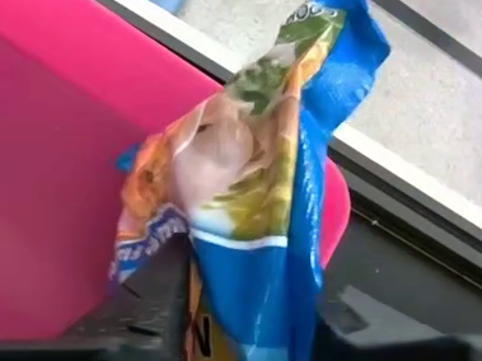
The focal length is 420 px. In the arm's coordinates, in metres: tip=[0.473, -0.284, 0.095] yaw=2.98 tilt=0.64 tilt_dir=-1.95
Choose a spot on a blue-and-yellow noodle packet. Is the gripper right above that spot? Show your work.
Blue-and-yellow noodle packet: at (263, 212)
Going straight down, the gripper lands at: (232, 254)
Gap right in the image ≈ -0.002 m
Gap up in the image ≈ 0.005 m
Image right, in the arm's axes = (cos(yaw), sin(yaw)) = (cos(2.98), sin(2.98)) = (-0.987, 0.161)
Image up, in the arm's axes = (-sin(yaw), cos(yaw)) = (-0.161, -0.987)
Move = gap right · image right + gap up · image up = -0.002 · (-0.987, 0.161) + 0.005 · (-0.161, -0.987) = (0.001, -0.005) m
Target = tip + move = (0.473, -0.284) + (0.001, -0.005) = (0.474, -0.289) m
Distance to move = √(0.001² + (-0.005)²) = 0.005 m
Lined up (within 0.02 m)? 0.005 < 0.02, so yes
